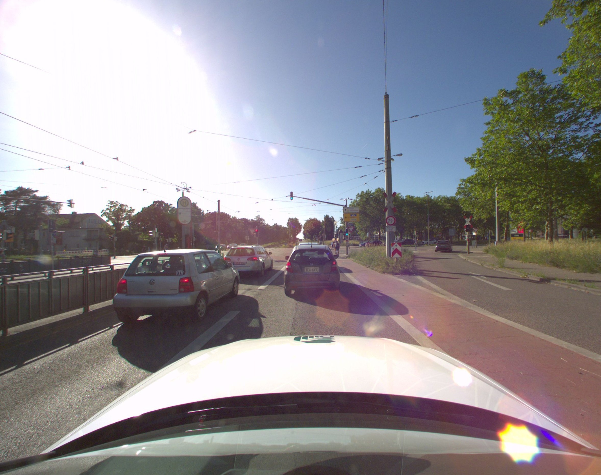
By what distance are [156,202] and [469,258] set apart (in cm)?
7066

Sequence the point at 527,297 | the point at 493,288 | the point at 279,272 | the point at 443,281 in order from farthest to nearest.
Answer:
the point at 279,272
the point at 443,281
the point at 493,288
the point at 527,297

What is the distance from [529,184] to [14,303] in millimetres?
27904

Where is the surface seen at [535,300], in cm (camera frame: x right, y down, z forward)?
(612, 161, 615)

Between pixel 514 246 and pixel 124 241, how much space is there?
64.6 metres

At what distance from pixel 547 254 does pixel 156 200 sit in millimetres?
75811

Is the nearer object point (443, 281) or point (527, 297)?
point (527, 297)

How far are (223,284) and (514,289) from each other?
8822 millimetres

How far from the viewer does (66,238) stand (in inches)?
2645

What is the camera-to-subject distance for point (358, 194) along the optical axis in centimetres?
7649

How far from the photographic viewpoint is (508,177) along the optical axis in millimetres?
18535

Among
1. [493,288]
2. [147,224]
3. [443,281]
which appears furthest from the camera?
[147,224]

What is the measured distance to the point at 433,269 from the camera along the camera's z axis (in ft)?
44.3

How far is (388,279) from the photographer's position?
9957mm

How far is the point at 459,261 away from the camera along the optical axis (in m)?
18.0

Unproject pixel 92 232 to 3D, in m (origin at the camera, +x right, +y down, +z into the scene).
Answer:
(-55.09, -1.32, 68.38)

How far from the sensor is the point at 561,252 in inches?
501

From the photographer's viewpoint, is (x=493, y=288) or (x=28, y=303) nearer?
(x=28, y=303)

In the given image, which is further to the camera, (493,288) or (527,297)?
(493,288)

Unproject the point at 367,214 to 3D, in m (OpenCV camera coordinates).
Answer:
(20.22, -6.82, 73.48)

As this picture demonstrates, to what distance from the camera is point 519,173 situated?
18.4 m

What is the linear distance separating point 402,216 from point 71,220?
102m

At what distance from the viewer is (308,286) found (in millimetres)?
6926
